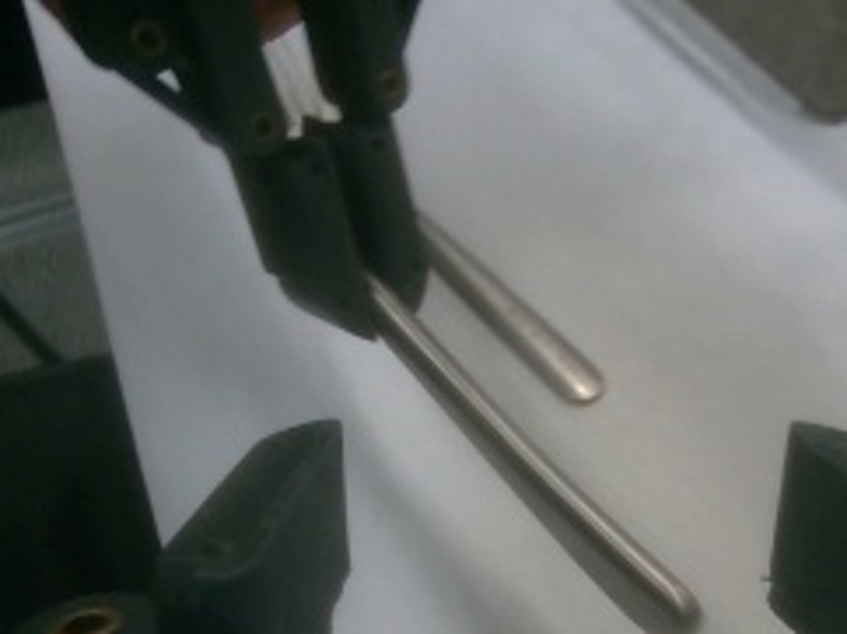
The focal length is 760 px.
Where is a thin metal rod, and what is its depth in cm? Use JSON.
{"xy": [656, 600], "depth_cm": 12.9}
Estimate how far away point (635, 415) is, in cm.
21.3
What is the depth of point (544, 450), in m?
0.206
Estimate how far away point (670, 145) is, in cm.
27.8
